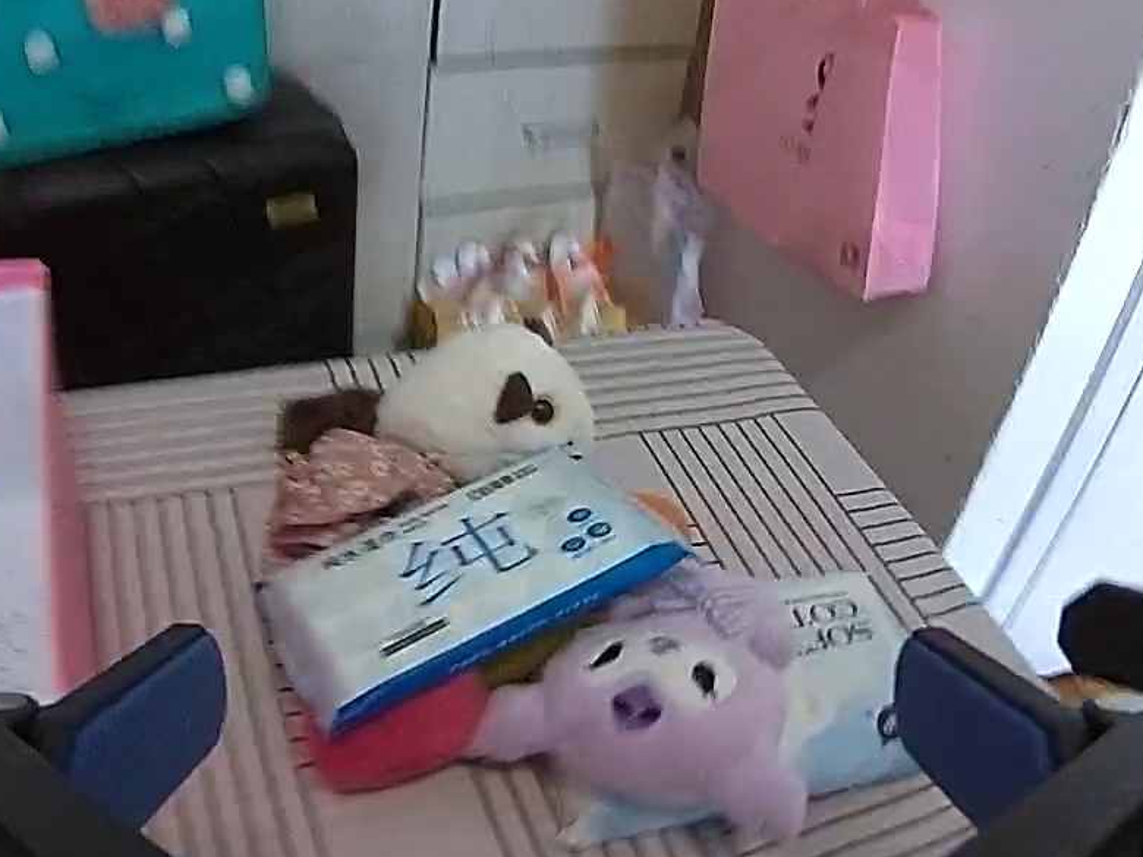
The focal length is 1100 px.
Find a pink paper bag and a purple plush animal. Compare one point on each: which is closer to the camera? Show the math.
Pink paper bag: pixel (824, 65), depth: about 98.5 cm
Purple plush animal: pixel (670, 712), depth: about 30.6 cm
Depths: 30.6 < 98.5
Closer to the camera: purple plush animal
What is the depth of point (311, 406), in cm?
46.3
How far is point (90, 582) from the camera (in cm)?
38.0
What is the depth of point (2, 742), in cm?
8.8
